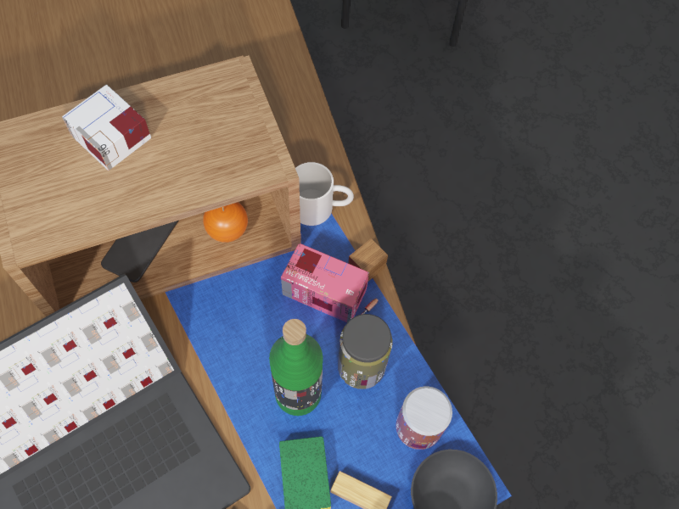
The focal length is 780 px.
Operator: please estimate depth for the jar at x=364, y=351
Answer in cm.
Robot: 114.5 cm
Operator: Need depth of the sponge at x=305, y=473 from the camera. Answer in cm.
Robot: 118.4 cm
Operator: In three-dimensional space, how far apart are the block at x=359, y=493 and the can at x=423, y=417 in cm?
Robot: 15.7 cm
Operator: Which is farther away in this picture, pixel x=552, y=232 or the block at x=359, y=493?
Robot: Pixel x=552, y=232
